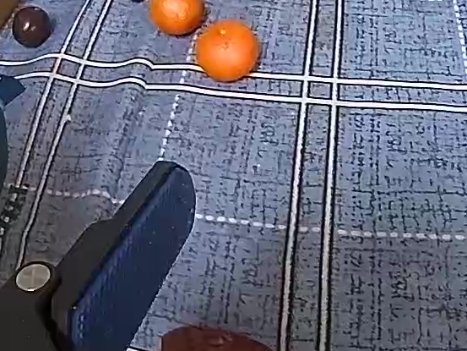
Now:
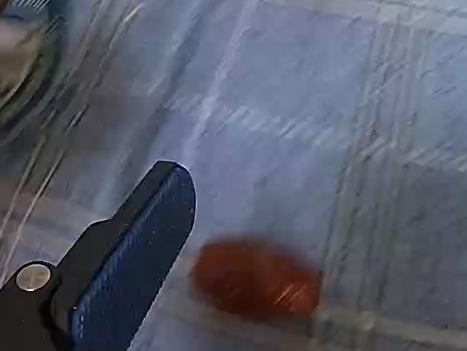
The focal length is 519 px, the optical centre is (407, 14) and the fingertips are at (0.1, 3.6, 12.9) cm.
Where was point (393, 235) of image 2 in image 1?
[333, 306]
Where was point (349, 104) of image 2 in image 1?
[279, 189]
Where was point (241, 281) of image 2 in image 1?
out of view
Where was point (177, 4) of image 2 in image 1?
[107, 107]
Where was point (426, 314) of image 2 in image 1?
out of view
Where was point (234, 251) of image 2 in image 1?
[193, 338]
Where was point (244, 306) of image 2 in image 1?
out of view
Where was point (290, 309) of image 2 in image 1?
out of view
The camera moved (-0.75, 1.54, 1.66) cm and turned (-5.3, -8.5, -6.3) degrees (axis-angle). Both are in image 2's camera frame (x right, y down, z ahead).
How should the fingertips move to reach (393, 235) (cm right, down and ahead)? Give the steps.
In image 1: (333, 306)
Lens distortion: too large to triangulate
Depth by eye ≈ 18.2 cm
Right of the camera ≈ -0.5 cm
Down from the camera ≈ 8.3 cm
From the fingertips = (right, down, depth) - fingertips = (-0.5, 8.3, 18.2) - (0.1, 3.6, 12.9) = (-0.6, 4.7, 5.3) cm
Would the fingertips close on that exact spot? no
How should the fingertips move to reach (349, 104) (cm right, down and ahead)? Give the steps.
In image 1: (279, 189)
Lens distortion: too large to triangulate
Depth by eye ≈ 22.0 cm
Right of the camera = (x - centre x) × depth / focal length = (349 - 407) × 22.0 / 519 = -2.5 cm
Down from the camera = (y - centre y) × depth / focal length = (104 - 14) × 22.0 / 519 = 3.8 cm
From the fingertips = (right, down, depth) - fingertips = (-2.5, 3.8, 22.0) - (0.1, 3.6, 12.9) = (-2.6, 0.2, 9.1) cm
Would the fingertips close on that exact spot? no
